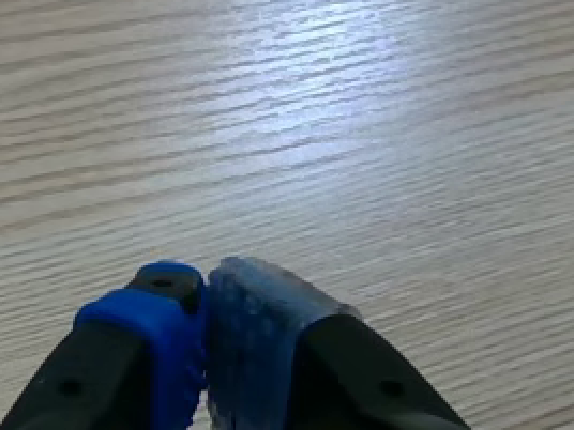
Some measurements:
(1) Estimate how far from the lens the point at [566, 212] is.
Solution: Close to 21.2 centimetres.
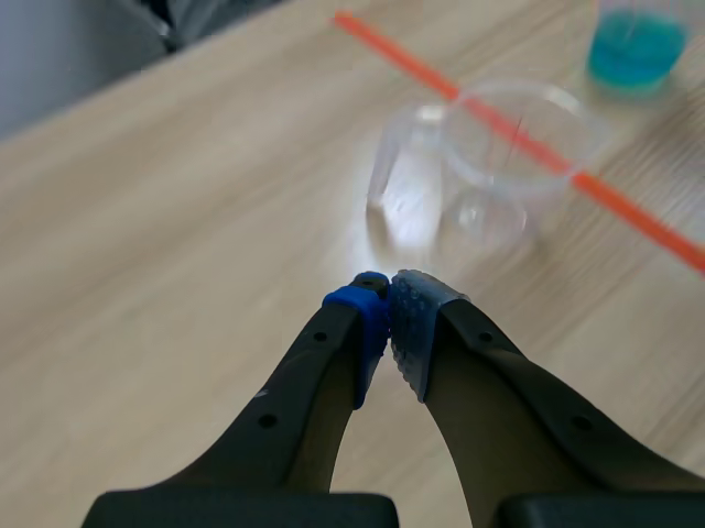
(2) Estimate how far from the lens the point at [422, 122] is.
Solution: Close to 40.6 centimetres.
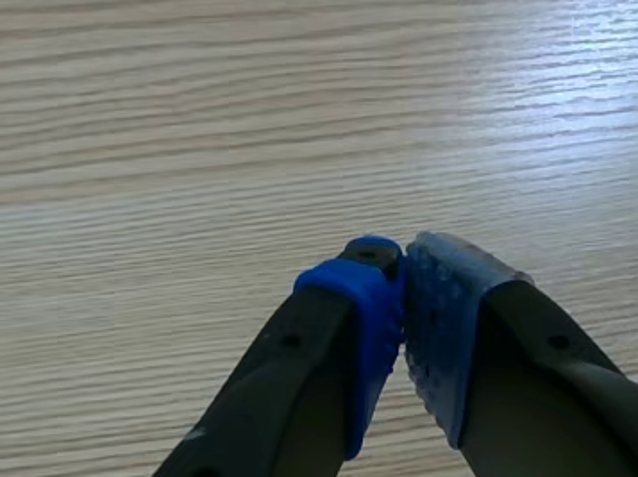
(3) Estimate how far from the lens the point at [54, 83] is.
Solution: Close to 20.9 centimetres.
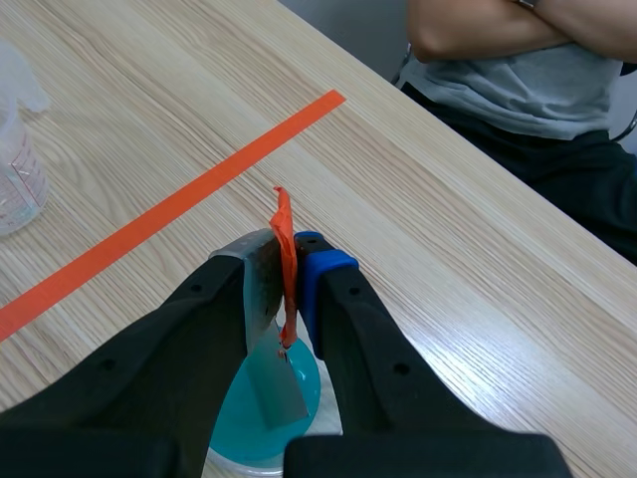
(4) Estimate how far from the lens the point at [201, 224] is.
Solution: Close to 31.6 centimetres.
